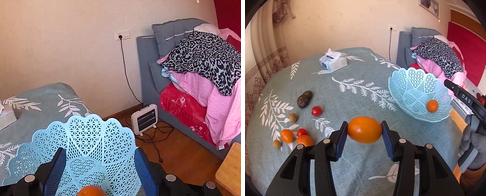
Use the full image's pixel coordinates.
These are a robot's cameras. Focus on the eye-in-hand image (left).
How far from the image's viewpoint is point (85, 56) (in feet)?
4.192

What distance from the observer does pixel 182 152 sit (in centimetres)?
111.7

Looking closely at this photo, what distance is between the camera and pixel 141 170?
3.72 inches

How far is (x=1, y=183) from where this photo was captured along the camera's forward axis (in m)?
0.170

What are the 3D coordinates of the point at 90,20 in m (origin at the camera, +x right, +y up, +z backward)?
(-0.256, 0.743, -1.192)

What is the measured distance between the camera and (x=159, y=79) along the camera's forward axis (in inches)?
56.69

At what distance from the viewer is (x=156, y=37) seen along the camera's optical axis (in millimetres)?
1412

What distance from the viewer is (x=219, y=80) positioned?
33.03 inches

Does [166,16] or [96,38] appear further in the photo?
[166,16]

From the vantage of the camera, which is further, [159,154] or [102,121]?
[159,154]

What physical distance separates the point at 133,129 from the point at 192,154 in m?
0.608

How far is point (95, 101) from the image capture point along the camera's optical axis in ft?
4.803

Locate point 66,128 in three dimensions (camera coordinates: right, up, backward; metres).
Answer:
(-0.102, -0.057, -0.257)

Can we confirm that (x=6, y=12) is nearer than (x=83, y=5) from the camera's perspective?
Yes

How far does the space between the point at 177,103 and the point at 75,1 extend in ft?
4.342

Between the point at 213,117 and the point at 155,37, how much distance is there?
98.9cm

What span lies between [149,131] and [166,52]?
2.840ft
